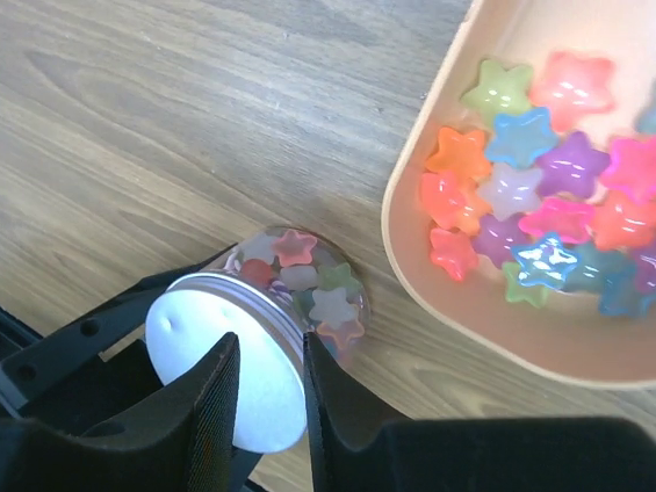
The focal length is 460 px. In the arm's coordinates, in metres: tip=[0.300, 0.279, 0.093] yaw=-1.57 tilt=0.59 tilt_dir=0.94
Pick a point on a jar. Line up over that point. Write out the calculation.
Jar: at (282, 284)
Going straight down, the gripper lands at: (354, 247)
Error right in the image ≈ -0.020 m
Error up in the image ≈ -0.009 m
Image right, in the arm's axes = (cos(yaw), sin(yaw)) = (cos(-1.57), sin(-1.57)) = (0.001, -1.000)
Image up, in the arm's axes = (-sin(yaw), cos(yaw)) = (1.000, 0.001)
Move = error right × image right + error up × image up = -0.020 × (0.001, -1.000) + (-0.009) × (1.000, 0.001) = (-0.009, 0.020) m
Goal = tip + move = (0.300, 0.279) + (-0.009, 0.020) = (0.291, 0.299) m
Length of the move = √((-0.009)² + 0.020²) = 0.022 m
Lined up already (within 0.02 m)? 0.022 ≥ 0.02, so no
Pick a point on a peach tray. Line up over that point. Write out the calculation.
Peach tray: at (567, 342)
Going straight down, the gripper lands at: (354, 247)
Error right in the image ≈ 0.088 m
Error up in the image ≈ -0.004 m
Image right, in the arm's axes = (cos(yaw), sin(yaw)) = (cos(-1.57), sin(-1.57)) = (0.001, -1.000)
Image up, in the arm's axes = (-sin(yaw), cos(yaw)) = (1.000, 0.001)
Move = error right × image right + error up × image up = 0.088 × (0.001, -1.000) + (-0.004) × (1.000, 0.001) = (-0.004, -0.088) m
Goal = tip + move = (0.300, 0.279) + (-0.004, -0.088) = (0.296, 0.191) m
Length of the move = √((-0.004)² + (-0.088)²) = 0.088 m
Lined up already (within 0.02 m)? 0.088 ≥ 0.02, so no
